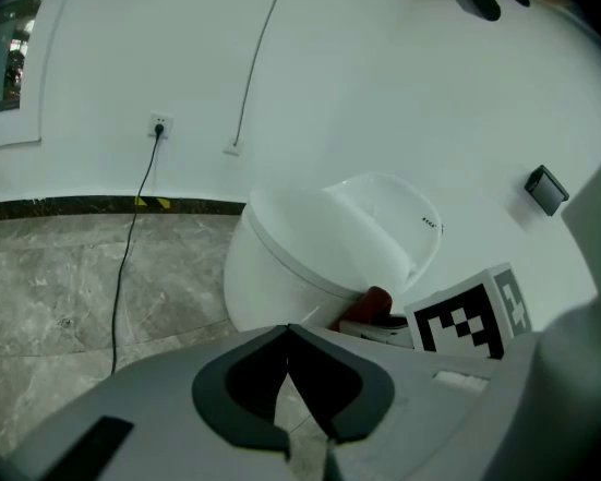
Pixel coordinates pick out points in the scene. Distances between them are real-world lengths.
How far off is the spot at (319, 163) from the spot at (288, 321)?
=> approximately 104.7 centimetres
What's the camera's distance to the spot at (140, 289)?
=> approximately 38.5 centimetres
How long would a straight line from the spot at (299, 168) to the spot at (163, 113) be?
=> approximately 78.2 centimetres
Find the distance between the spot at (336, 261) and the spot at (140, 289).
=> approximately 60.2 centimetres
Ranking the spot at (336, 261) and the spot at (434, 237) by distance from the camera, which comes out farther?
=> the spot at (434, 237)
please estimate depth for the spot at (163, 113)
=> approximately 41.4 centimetres
